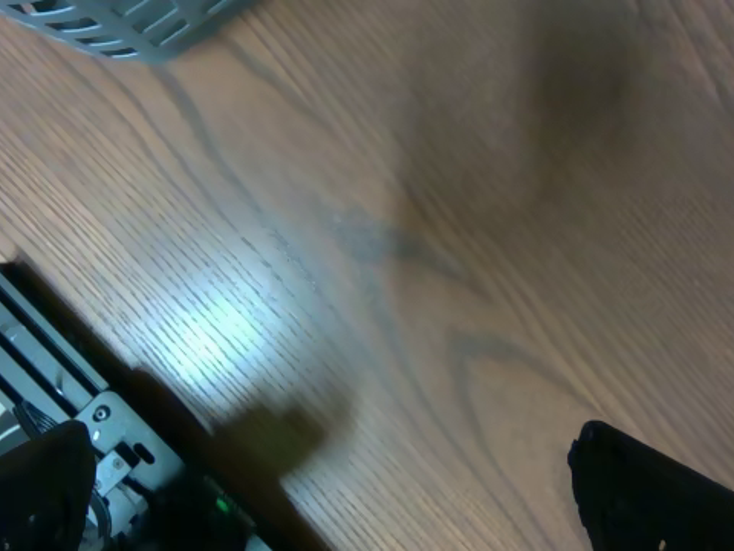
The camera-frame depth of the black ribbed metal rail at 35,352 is 11.6 in.
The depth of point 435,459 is 12.9 in.
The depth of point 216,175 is 12.3 in.
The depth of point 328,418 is 12.8 in.
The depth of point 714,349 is 12.9 in.
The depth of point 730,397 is 13.0 in.
